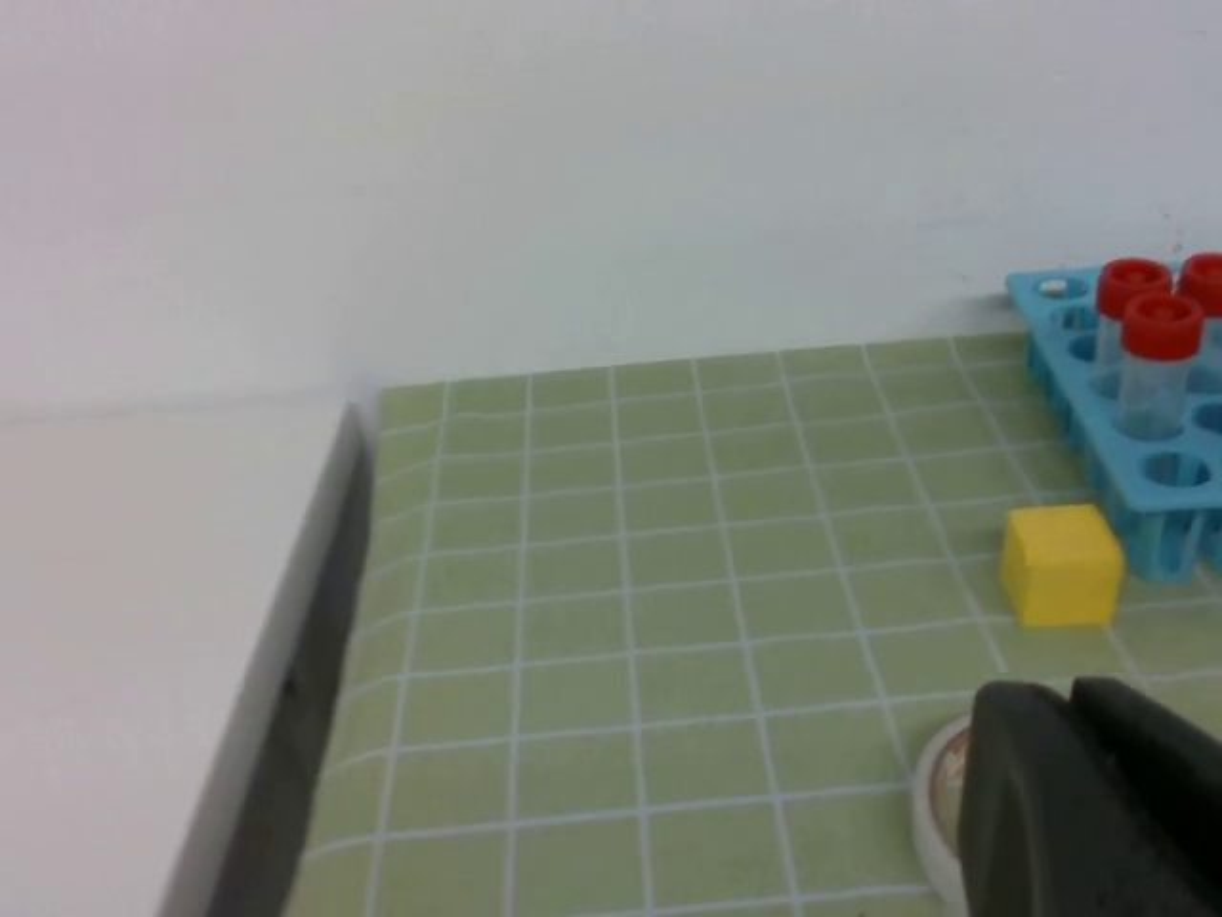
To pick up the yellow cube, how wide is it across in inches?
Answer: Approx. 1.9 in
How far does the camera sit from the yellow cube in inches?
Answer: Approx. 18.7 in
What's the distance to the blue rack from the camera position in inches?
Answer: Approx. 19.1 in
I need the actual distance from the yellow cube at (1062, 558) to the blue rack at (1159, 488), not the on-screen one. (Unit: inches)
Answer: Approx. 2.1 in
